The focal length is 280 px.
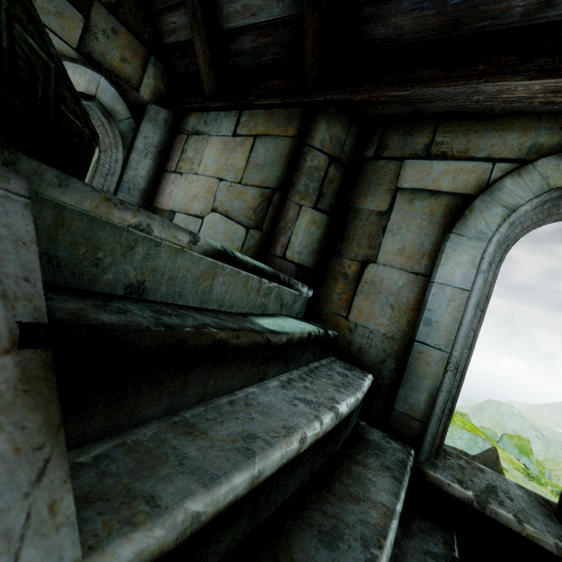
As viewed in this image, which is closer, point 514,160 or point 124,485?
point 124,485

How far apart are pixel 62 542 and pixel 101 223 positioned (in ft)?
2.37

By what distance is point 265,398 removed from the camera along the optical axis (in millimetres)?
1075

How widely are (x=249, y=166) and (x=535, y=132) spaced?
208cm

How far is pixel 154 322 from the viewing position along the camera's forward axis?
724 millimetres

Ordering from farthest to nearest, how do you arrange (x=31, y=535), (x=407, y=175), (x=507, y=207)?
(x=407, y=175) > (x=507, y=207) > (x=31, y=535)

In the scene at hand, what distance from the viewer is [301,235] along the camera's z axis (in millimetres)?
2299

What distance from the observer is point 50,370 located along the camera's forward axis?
1.47ft

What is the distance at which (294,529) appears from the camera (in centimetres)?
85

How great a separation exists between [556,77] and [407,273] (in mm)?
1313

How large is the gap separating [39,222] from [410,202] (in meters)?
2.16

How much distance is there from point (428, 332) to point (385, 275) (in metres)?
0.49

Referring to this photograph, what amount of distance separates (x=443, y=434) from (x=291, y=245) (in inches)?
66.8

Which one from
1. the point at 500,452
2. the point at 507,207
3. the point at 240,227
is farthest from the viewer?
the point at 500,452

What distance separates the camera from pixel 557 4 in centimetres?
154

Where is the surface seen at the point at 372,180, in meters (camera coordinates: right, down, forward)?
(0.74, -0.82, 2.28)

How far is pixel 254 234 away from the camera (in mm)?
2428

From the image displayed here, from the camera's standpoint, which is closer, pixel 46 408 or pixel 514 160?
pixel 46 408

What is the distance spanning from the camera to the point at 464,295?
5.99 feet

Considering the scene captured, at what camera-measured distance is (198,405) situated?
88 centimetres

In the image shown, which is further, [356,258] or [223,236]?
[223,236]

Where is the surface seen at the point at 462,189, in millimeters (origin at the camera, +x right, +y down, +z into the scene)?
(1267, -641, 1963)

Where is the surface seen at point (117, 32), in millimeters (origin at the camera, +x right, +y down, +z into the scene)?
(-1619, -2461, 2777)
